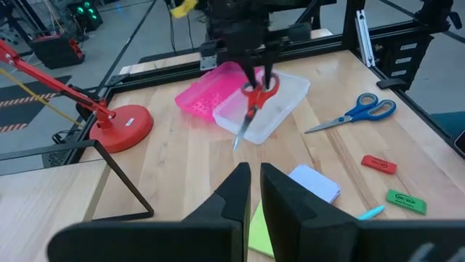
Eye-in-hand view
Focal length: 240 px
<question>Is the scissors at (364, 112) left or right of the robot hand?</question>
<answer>Right.</answer>
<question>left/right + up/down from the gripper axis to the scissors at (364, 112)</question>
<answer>Right: 25.0 cm / down: 6.6 cm.</answer>
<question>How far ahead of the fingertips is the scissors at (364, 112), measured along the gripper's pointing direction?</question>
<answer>About 36.1 cm.</answer>
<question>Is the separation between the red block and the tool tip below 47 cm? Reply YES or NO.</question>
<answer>YES.</answer>
